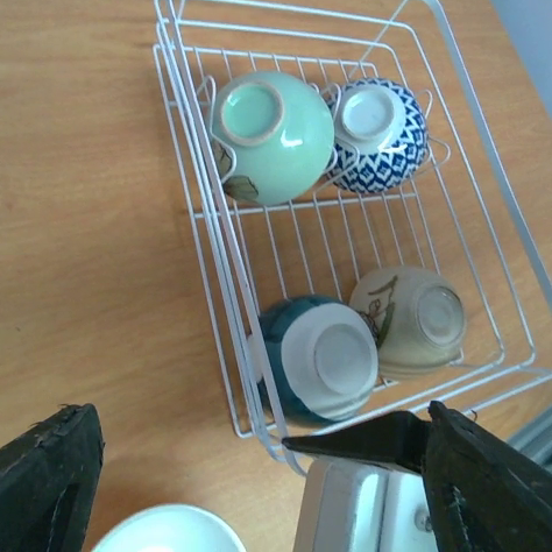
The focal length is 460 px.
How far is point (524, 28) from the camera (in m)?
0.761
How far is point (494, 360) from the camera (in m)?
0.518
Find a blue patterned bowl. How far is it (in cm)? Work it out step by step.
Pixel: (381, 125)
Opposite edges: (376, 78), (380, 191)
Size in the image = √((380 - 376)² + (191 - 78)²) = 113 px
Physical size ≈ 10.4 cm
Depth = focal length × physical size / size in the image = 460 × 10.4 / 113 = 42.3 cm
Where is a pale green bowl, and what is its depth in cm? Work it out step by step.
Pixel: (273, 117)
Opposite edges: (273, 72), (273, 204)
Size in the image = 204 - 72 = 132 px
Physical size ≈ 10.5 cm
Depth = focal length × physical size / size in the image = 460 × 10.5 / 132 = 36.6 cm
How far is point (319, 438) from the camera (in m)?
0.218
